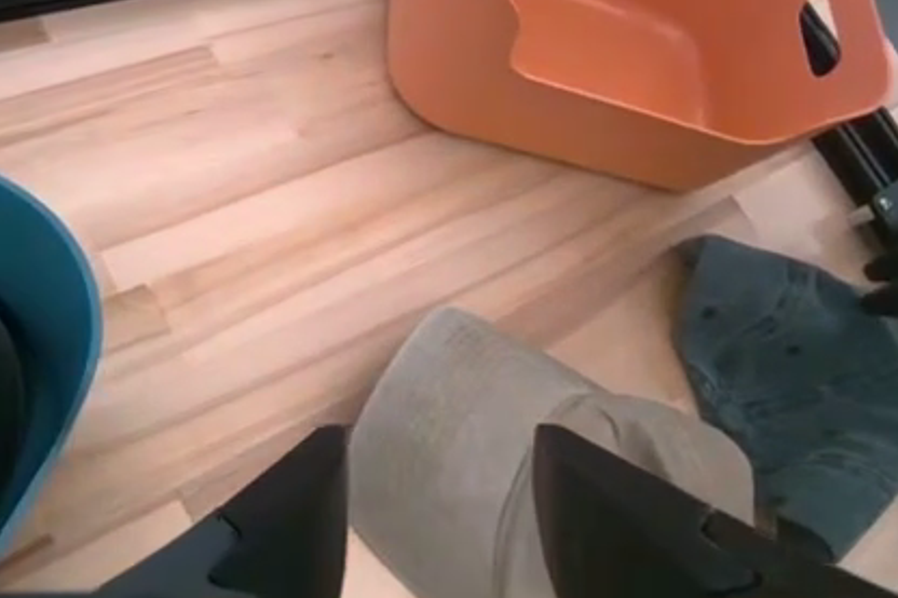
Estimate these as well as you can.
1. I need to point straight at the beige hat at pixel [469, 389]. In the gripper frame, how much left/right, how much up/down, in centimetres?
right by 2.8 cm; down by 7.1 cm
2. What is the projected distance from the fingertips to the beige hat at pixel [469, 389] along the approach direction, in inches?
7.3 in
